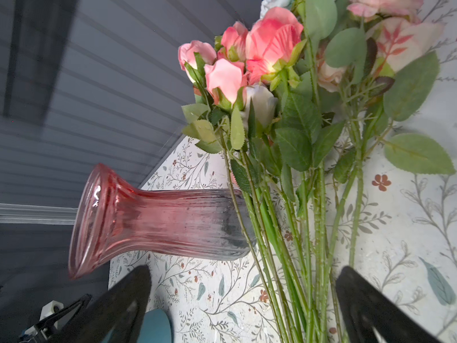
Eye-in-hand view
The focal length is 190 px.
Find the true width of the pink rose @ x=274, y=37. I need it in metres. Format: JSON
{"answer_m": 0.042}
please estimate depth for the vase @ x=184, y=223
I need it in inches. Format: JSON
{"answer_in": 8.9}
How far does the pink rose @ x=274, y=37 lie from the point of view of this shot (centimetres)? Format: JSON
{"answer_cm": 20.2}
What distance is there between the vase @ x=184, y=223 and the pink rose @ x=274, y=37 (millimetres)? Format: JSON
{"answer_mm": 216}
